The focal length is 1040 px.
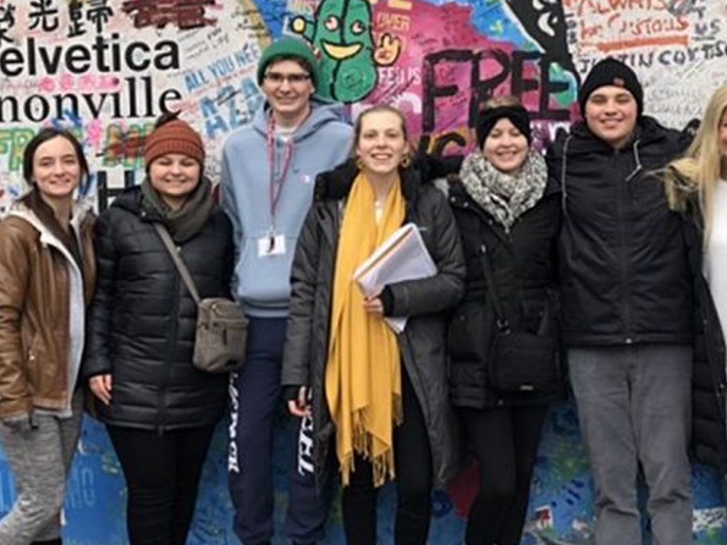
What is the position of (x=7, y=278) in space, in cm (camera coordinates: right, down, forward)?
(-124, 2, 386)

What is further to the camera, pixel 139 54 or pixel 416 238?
pixel 139 54

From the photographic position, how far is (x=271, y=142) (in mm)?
4234

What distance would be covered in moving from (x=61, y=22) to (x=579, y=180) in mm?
2509

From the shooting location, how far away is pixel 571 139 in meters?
3.80

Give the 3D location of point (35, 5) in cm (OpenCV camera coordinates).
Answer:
(-145, -119, 488)

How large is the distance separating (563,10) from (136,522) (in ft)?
8.71

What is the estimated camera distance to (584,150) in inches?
148

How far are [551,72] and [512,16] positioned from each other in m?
0.28

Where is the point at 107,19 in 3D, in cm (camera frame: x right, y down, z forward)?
(-112, -112, 477)

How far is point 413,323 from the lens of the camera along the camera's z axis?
3.81 meters

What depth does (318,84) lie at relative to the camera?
4411mm

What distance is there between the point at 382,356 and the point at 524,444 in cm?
64

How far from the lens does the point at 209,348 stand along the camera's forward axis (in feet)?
13.0

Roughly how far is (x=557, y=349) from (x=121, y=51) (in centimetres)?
240

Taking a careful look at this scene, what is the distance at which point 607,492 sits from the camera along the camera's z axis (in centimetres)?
386

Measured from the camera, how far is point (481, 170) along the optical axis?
3.76 meters

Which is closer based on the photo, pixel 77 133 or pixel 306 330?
pixel 306 330

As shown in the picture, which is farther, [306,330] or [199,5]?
[199,5]

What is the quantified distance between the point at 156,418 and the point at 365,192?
116 centimetres

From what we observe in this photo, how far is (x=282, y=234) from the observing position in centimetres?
414
